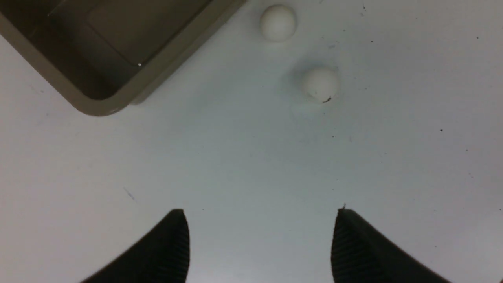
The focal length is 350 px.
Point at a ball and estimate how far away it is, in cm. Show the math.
Position in the image: (278, 26)
Endpoints: (260, 24), (295, 22)
Size in the image = sqrt((295 - 260)**2 + (24 - 22)**2) = 35 px
True size ~ 4.0 cm
Distance from the camera = focal length * true size / size in the image = 350 * 4.0 / 35 = 40.0 cm
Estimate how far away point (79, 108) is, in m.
0.314
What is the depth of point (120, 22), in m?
0.429
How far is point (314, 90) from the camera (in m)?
0.376
